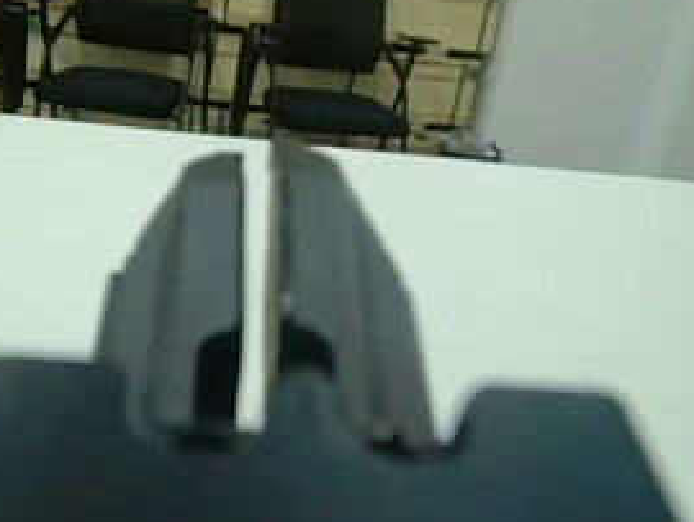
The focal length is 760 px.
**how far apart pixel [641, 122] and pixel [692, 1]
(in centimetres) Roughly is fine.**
Around 40 cm, point to point.

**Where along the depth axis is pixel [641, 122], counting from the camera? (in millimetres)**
The depth is 2668 mm.

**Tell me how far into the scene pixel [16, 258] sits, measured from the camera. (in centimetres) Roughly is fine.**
39 cm.

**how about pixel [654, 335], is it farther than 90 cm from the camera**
No.

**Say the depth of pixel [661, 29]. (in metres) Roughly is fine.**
Close to 2.56 m.

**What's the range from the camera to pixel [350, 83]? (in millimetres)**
Estimated at 2729 mm.

